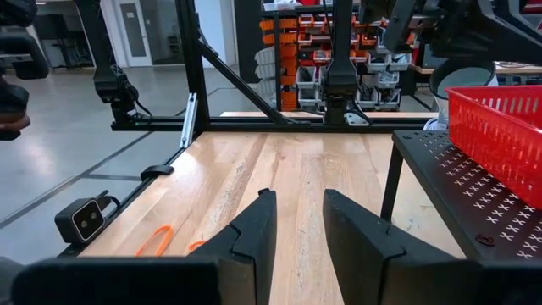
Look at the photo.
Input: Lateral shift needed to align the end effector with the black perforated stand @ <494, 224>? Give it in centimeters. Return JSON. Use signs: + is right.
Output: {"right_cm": 13.6}
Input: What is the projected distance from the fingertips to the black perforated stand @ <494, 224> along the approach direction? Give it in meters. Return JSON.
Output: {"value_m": 0.057}
